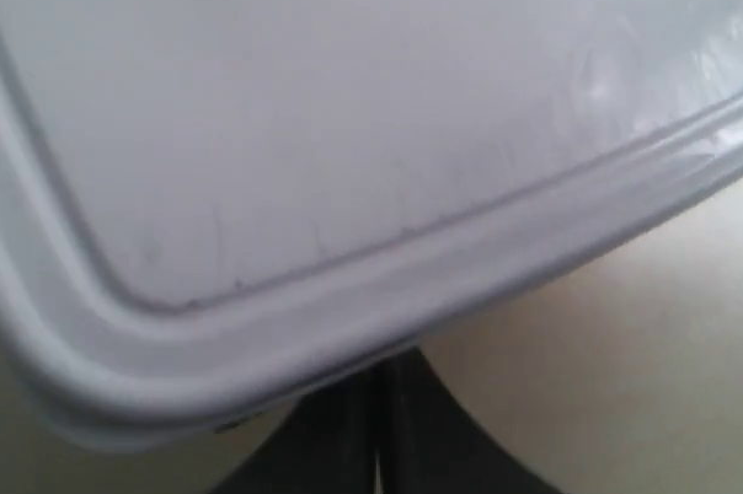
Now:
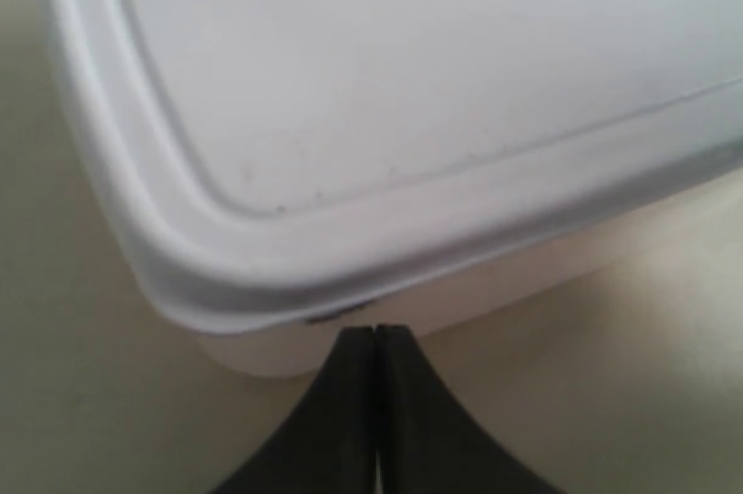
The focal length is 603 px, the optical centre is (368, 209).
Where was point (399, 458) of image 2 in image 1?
on the gripper
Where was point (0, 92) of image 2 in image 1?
out of view
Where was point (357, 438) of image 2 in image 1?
on the gripper
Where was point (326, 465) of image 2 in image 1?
on the gripper
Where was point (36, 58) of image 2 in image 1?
out of view
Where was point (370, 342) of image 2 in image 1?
on the gripper
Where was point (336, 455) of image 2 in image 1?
on the gripper
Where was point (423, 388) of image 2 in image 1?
on the gripper
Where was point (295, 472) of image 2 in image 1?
on the gripper
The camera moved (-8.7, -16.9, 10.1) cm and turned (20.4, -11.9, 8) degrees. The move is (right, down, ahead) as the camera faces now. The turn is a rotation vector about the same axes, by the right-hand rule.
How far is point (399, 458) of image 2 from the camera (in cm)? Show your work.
In image 1: it moves with the camera, so can't triangulate
Depth by eye ≈ 7.4 cm
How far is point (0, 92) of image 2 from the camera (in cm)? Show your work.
In image 1: out of view, so can't triangulate
Depth by eye ≈ 18.5 cm
